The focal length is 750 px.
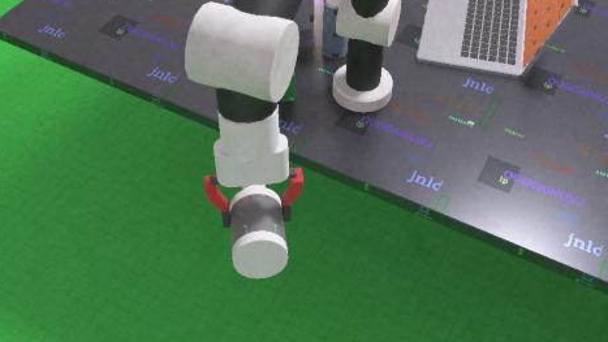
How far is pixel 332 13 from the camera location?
1439 millimetres

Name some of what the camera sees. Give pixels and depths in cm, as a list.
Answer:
- laptop (501, 14): 161.4 cm
- bottle (258, 233): 89.4 cm

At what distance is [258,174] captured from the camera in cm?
88.4

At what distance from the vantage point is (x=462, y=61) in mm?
1512

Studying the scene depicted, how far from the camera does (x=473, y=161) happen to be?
1.35 meters

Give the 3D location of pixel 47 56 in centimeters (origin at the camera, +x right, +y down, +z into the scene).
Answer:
(-53.3, -23.8, 155.3)

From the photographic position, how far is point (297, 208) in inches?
81.37

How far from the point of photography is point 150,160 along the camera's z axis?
2.17 m

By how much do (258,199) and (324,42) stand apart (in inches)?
25.46

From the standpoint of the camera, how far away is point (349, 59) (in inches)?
54.35

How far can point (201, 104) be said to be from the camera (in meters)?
1.44

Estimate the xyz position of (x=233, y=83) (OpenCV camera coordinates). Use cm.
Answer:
(-7.3, -9.1, 77.6)
